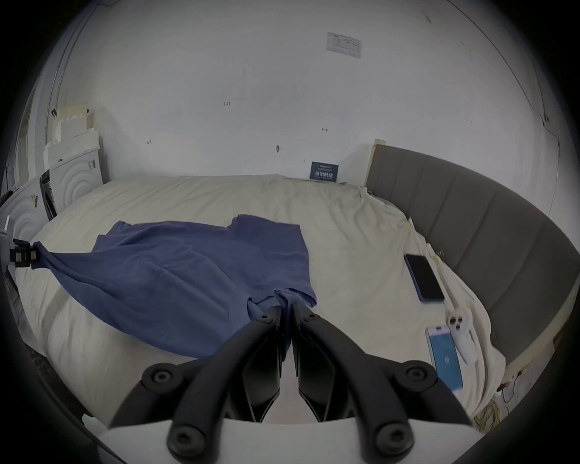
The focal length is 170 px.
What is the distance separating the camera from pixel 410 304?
0.28 meters

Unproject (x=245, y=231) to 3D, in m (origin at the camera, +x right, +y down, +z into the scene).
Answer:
(-0.115, -0.002, 0.427)

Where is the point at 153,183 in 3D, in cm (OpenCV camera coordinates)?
(-81.3, -28.9, 78.2)

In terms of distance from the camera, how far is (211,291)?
0.881 ft

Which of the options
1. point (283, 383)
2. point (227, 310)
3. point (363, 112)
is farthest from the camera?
point (363, 112)

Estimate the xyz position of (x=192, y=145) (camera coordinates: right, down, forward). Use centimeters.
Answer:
(-65.1, -57.6, 92.6)

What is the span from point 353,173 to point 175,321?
1178 millimetres

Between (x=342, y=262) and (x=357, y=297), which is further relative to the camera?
(x=342, y=262)

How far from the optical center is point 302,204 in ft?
2.10

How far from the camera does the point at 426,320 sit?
0.813 ft

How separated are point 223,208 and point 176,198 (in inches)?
10.09

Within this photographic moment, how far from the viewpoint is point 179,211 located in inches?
20.47

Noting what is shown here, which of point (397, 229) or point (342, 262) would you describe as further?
point (397, 229)

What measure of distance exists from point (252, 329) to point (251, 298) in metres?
0.22

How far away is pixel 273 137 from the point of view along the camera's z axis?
94.0cm

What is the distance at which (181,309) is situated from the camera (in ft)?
0.74

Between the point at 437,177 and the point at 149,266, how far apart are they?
0.83 m

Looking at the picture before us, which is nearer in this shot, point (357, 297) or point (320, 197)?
point (357, 297)

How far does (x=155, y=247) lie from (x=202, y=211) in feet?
0.75

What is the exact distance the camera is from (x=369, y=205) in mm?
679

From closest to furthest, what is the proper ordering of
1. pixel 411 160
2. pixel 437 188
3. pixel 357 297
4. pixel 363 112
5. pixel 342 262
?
pixel 357 297 < pixel 342 262 < pixel 437 188 < pixel 411 160 < pixel 363 112

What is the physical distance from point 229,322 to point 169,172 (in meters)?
1.25

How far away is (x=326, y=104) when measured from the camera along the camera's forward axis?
82.9 centimetres
